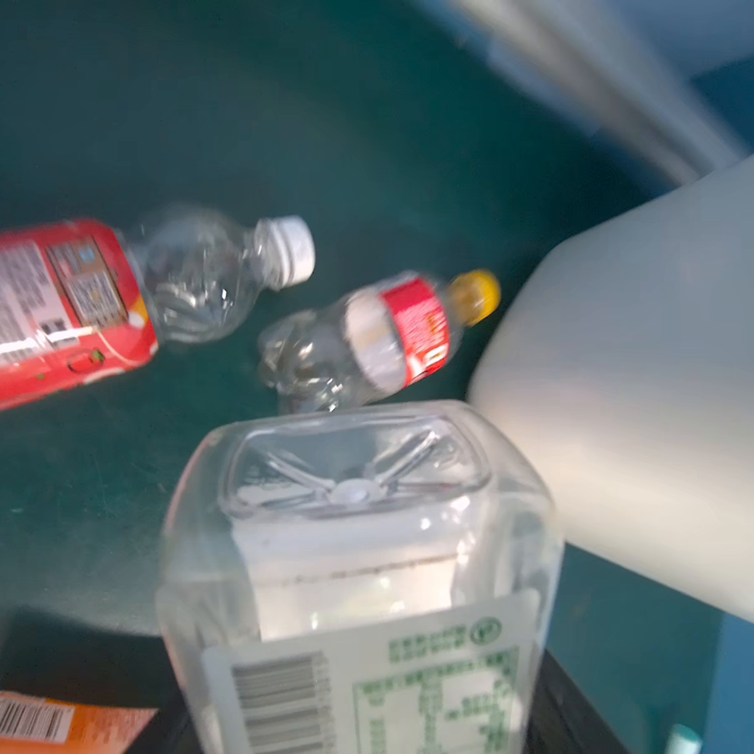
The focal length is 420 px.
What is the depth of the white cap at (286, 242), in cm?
21.0
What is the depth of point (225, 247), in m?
0.200
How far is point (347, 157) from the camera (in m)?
0.270
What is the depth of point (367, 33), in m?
0.272
